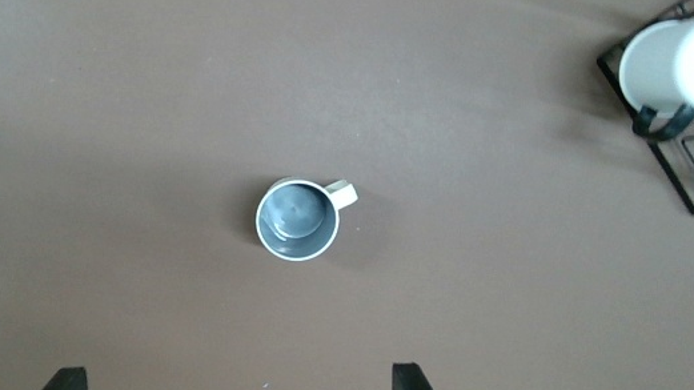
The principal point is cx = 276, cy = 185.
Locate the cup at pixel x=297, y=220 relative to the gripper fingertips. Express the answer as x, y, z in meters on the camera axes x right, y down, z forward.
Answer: (0.036, -0.020, 0.436)
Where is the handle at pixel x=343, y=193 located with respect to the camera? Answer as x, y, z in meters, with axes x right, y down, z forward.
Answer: (0.071, 0.008, 0.553)
